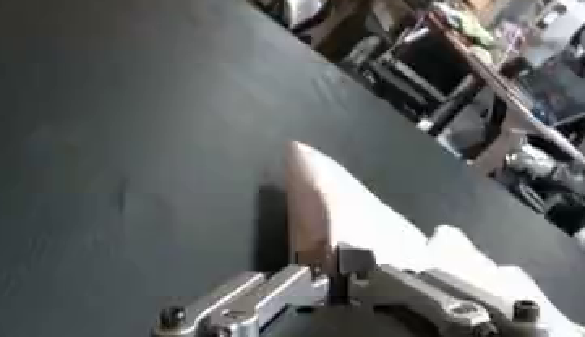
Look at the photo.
Seen from the camera, of point (132,54) and point (328,73) the further one is point (328,73).
The distance from point (404,133) to point (371,0) is 122.6cm.
Comparing how far point (119,135) and point (91,46) are from the camera, the nearer is point (119,135).
Point (404,133) sits 54.3cm from the camera.
From the lens, point (371,0) is about 165.6cm away.
Point (119,52) has a depth from the camera of 31.3cm.
Point (119,52) and point (132,54) are 1.0cm apart.
